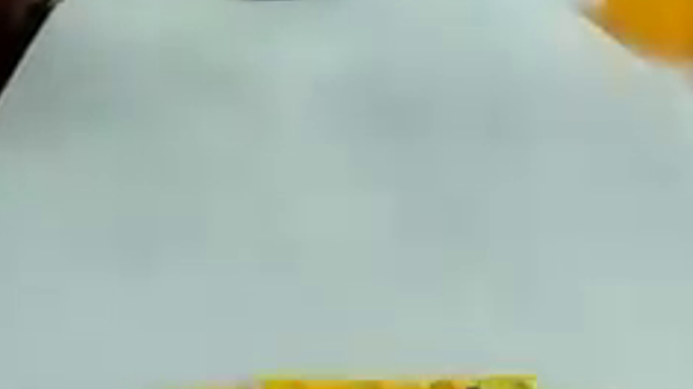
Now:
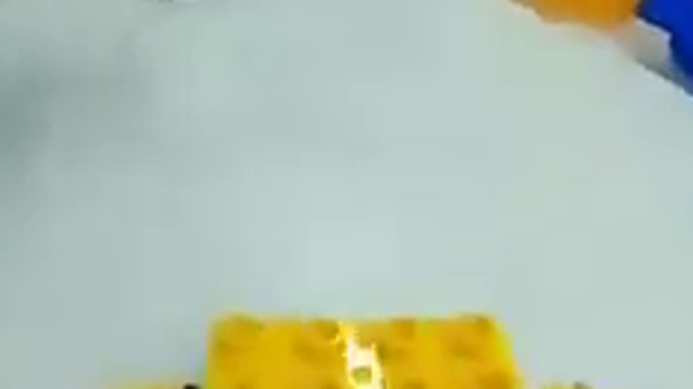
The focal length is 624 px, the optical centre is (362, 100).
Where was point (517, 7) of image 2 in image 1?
[604, 35]
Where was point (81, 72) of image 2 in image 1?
[165, 72]
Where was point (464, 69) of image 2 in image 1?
[545, 99]
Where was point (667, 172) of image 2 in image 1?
out of view
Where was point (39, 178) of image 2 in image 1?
[116, 183]
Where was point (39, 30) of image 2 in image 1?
[127, 22]
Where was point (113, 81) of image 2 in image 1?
[196, 84]
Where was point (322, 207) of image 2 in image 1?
[389, 240]
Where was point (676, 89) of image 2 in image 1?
out of view
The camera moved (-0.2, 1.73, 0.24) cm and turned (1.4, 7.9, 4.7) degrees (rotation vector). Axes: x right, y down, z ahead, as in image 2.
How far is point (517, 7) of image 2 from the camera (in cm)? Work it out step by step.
In image 1: (604, 35)
Lens distortion: too large to triangulate
Depth by eye ≈ 43.1 cm
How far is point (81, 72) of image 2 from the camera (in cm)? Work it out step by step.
In image 1: (165, 72)
Lens distortion: too large to triangulate
Depth by eye ≈ 29.4 cm
